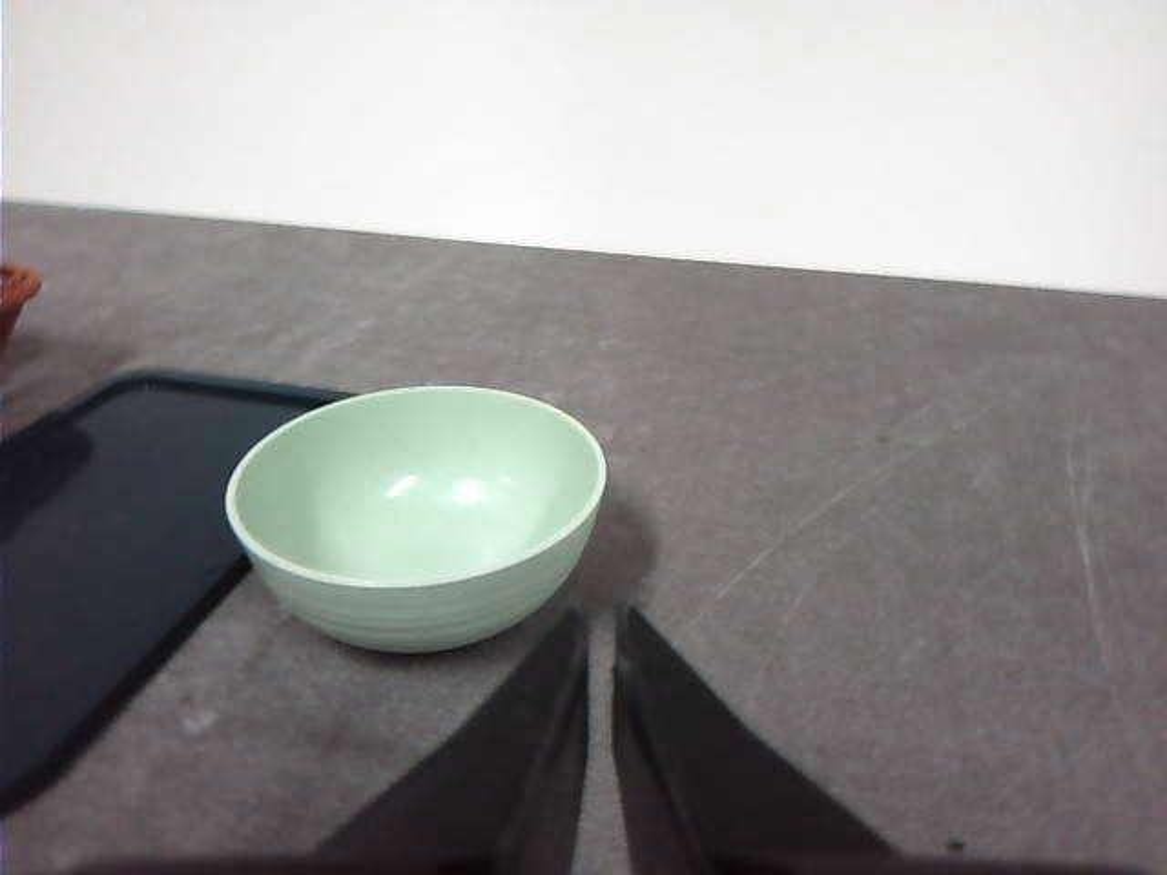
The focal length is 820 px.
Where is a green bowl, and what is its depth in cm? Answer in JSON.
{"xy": [416, 514], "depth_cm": 37.3}
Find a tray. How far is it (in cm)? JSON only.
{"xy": [103, 547], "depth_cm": 34.5}
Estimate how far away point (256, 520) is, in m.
0.30
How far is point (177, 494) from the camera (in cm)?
38.2
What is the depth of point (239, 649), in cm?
30.2
